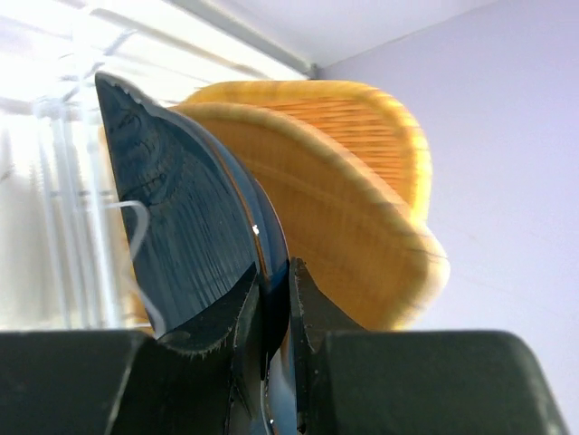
distance from camera to pixel 447,218: 20.4 inches
camera-to-dark blue plate at 181,236 distance: 6.8 inches
depth to pixel 13,146: 9.4 inches
camera range gap pixel 506,101 over pixel 389,267: 11.9 inches
pixel 237,180 depth: 5.5 inches
